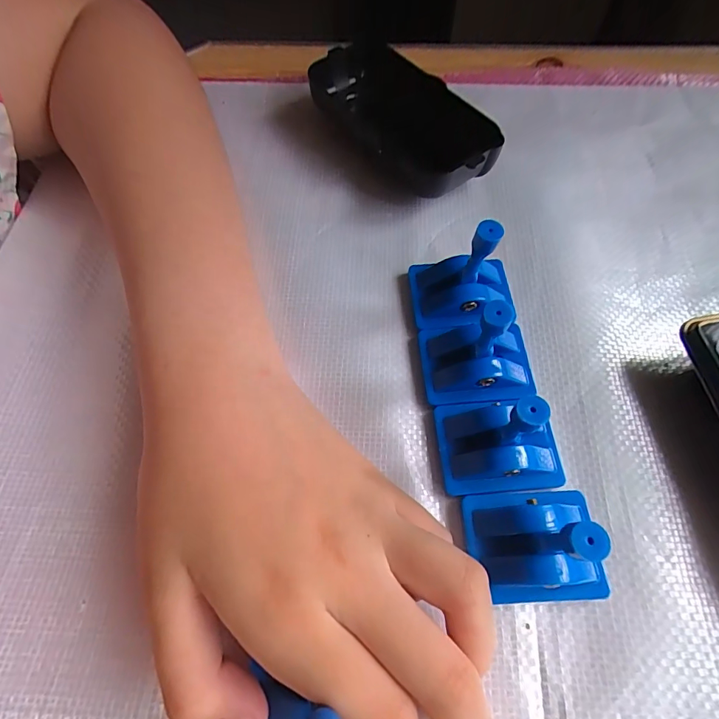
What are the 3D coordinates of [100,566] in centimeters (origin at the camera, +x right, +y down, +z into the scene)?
(-9.0, 7.2, 14.4)

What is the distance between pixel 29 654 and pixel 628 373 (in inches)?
9.48

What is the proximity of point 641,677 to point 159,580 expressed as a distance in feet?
0.486

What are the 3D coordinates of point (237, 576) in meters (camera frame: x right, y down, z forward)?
(-0.031, 0.056, 0.106)

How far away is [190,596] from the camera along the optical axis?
0.373 feet

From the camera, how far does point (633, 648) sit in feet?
0.431

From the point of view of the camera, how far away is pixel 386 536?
0.120 m

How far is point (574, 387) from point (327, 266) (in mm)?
122

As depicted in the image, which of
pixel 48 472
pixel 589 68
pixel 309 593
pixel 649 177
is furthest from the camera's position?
pixel 589 68

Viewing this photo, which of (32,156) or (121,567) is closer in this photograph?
(121,567)

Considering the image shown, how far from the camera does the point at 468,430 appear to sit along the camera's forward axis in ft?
0.505

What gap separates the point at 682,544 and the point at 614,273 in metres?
0.119

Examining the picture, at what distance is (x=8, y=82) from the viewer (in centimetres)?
19.8

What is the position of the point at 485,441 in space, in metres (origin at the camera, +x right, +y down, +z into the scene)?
(0.045, 0.030, 0.149)

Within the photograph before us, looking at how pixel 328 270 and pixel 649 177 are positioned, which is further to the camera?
pixel 649 177

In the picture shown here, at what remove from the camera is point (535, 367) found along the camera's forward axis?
175mm

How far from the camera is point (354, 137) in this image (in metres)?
0.230

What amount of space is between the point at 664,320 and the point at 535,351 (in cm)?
6.3

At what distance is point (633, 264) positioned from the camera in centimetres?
20.1

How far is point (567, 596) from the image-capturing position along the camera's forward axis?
13.5cm

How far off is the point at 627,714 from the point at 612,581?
3.6 centimetres

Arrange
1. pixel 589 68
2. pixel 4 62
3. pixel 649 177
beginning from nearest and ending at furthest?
pixel 4 62
pixel 649 177
pixel 589 68

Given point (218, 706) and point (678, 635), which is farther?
point (678, 635)
